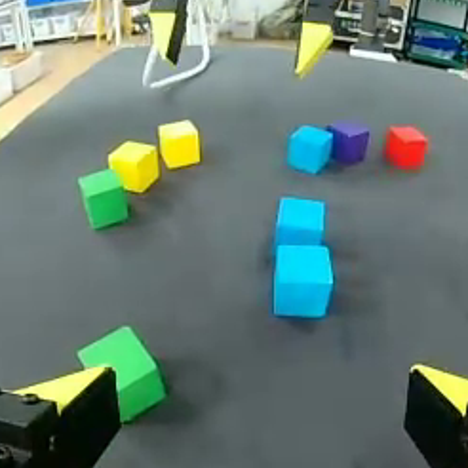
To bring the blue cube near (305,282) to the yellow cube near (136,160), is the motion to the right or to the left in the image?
Left.
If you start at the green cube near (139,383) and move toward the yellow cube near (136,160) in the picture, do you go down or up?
Up.
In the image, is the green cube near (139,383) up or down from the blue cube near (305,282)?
Down.
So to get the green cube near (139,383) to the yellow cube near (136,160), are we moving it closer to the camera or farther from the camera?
Farther.
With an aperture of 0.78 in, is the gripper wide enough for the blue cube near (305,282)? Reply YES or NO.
NO.
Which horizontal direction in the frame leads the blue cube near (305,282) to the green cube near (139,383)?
Left.
